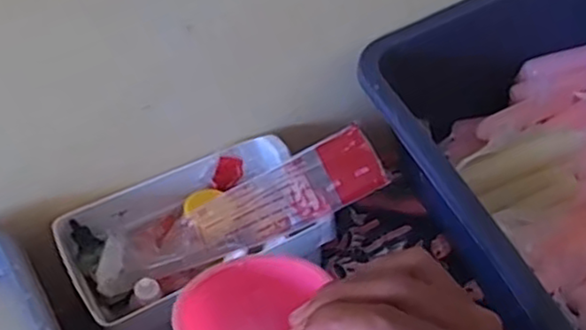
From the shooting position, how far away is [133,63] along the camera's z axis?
0.509 metres

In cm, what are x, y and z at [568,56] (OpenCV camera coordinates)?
(28.5, -11.5, 66.4)

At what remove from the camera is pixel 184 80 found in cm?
53.9

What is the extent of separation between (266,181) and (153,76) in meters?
0.113

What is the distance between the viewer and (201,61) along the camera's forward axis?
53.5 cm

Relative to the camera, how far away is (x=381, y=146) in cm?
64.5

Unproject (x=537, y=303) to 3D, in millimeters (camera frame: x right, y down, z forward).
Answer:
(166, 93, 425)

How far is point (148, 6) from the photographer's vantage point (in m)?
0.490

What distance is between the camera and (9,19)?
47.0 cm

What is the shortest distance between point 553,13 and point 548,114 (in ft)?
0.364

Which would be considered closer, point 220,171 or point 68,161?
point 68,161

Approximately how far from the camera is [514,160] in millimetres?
550

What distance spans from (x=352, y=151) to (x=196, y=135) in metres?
0.124

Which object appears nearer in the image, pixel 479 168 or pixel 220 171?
pixel 479 168

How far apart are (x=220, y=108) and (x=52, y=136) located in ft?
0.394

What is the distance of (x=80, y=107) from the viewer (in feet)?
1.713

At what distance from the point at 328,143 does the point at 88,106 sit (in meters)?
0.176

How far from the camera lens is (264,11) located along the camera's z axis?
0.540 metres

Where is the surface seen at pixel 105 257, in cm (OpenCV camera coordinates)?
(-14.3, 7.6, 56.7)

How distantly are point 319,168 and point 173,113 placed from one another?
4.57 inches
